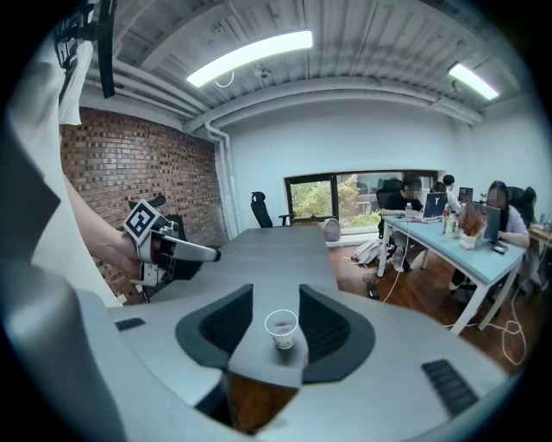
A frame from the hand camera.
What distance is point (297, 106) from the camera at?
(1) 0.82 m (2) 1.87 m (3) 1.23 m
(2)

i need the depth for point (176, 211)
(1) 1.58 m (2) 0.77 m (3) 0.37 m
(1)

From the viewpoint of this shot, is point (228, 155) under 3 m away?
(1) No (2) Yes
(2)

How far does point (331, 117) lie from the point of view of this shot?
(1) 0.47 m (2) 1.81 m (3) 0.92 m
(2)

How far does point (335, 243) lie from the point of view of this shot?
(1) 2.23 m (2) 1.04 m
(1)

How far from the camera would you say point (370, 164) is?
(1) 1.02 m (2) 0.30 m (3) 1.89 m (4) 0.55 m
(3)

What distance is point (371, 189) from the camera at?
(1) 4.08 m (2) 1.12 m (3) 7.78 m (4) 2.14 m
(4)

